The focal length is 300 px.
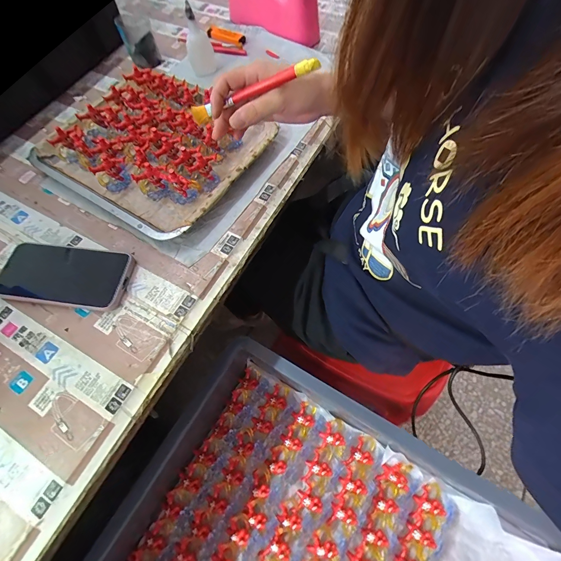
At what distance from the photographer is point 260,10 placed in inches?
22.04

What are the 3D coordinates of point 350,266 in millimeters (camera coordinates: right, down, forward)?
(89, -18, 377)

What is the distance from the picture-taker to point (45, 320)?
34.6cm

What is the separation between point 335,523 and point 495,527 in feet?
0.681

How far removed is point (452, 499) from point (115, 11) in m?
0.992

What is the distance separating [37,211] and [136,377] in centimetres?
29.3

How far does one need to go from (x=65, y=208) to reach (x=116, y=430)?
1.010ft

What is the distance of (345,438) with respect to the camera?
1.514ft

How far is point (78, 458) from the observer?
0.281m

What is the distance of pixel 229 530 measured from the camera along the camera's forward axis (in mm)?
423

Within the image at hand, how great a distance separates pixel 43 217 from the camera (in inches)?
16.05

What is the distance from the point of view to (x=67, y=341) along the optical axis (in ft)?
1.092

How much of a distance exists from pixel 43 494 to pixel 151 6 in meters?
0.771

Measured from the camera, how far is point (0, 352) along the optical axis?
330 millimetres

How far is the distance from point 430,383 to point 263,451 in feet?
0.956

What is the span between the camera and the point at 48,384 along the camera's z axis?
0.311 m

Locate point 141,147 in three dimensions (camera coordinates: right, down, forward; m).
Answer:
(-0.185, -0.177, 0.395)

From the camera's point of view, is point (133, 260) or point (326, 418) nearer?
point (133, 260)

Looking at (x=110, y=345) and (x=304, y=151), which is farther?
(x=304, y=151)

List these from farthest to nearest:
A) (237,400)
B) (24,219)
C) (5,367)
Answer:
(237,400) → (24,219) → (5,367)

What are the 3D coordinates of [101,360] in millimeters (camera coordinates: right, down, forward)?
(-194, 87, 321)

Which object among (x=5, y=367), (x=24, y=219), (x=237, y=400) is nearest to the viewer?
(x=5, y=367)
